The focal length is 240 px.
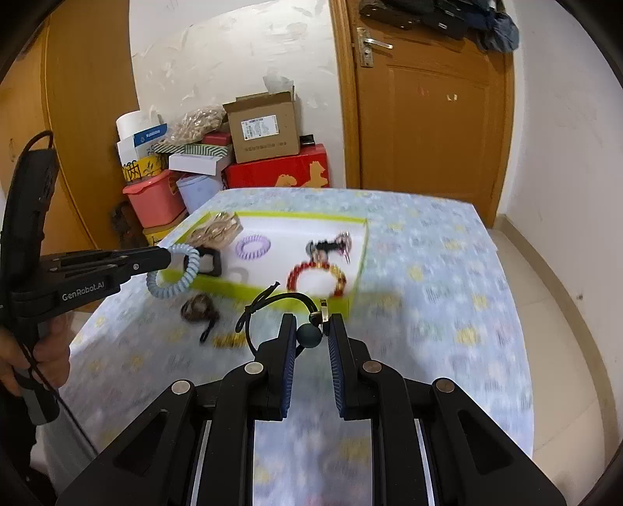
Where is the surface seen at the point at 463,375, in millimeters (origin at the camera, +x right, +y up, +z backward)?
(139, -104, -166)

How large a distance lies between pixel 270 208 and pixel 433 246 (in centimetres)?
29.9

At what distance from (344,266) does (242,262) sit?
0.460 feet

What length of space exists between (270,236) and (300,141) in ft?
2.363

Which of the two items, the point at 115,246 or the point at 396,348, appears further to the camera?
the point at 115,246

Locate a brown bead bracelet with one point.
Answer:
(199, 306)

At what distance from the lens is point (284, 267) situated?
0.306 m

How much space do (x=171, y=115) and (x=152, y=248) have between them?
105.2cm

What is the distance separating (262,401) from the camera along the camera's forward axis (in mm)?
63

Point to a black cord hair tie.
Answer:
[267, 299]

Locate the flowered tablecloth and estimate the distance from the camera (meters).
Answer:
(448, 296), 0.239 meters

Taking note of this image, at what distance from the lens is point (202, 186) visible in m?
0.786

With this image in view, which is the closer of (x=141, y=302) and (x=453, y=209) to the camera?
(x=141, y=302)

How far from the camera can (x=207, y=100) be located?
0.796 meters

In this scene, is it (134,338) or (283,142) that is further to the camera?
(283,142)

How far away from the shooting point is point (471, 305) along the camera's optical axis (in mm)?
223

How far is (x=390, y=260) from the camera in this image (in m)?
0.298

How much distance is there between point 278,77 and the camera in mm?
628

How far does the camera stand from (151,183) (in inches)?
28.56

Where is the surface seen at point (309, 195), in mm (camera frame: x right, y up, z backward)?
(-2, 134, -475)
